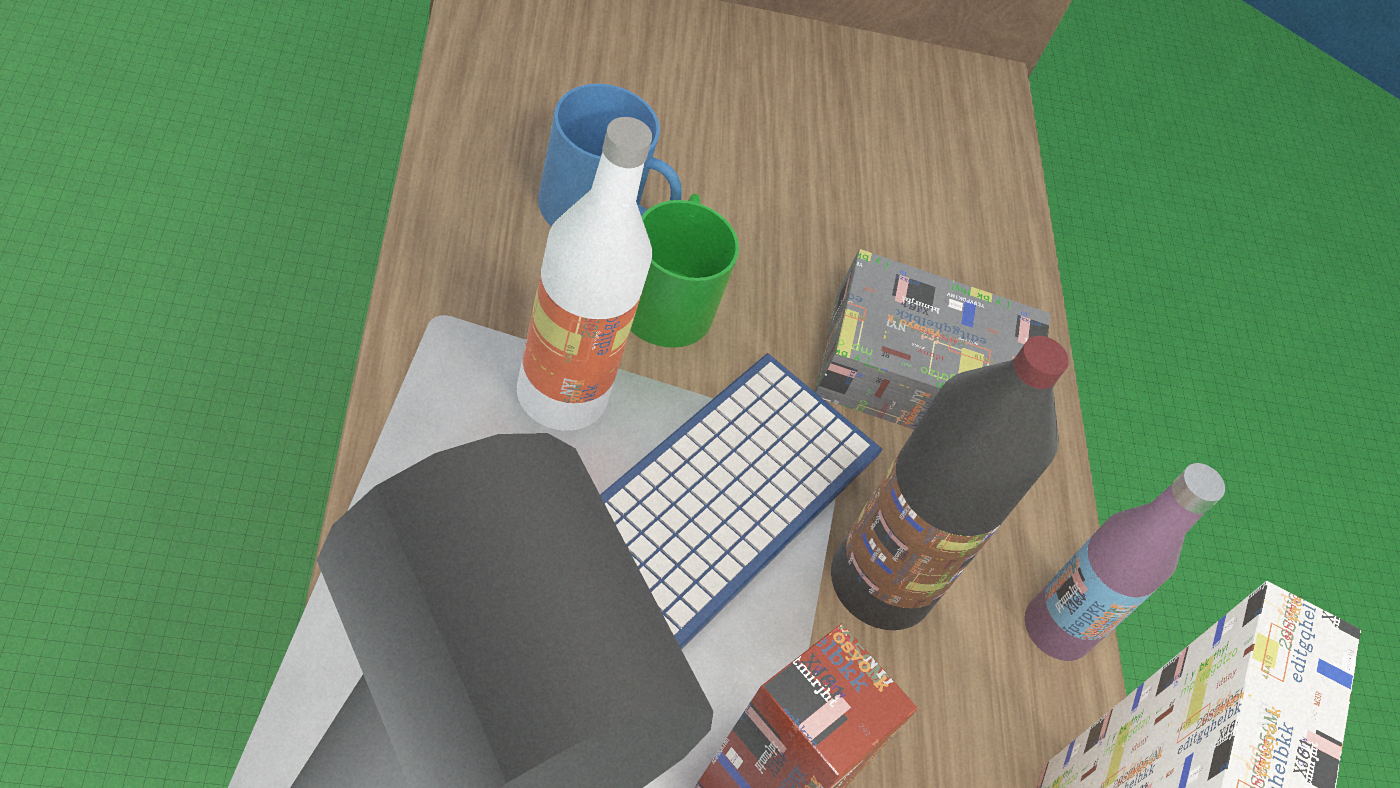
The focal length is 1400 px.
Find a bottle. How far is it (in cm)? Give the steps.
Location: (588, 290)
Edges: (543, 262), (643, 284)
Span in pixels = √((643 - 543)² + (284 - 262)²) = 102 px
True span ≈ 7.2 cm
Depth = focal length × true span / span in pixels = 1400 × 7.2 / 102 = 98.8 cm
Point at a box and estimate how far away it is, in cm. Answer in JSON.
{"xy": [813, 721], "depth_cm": 83.6}
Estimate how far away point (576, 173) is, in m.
1.19
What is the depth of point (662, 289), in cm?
114.8
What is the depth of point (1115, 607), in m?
1.04
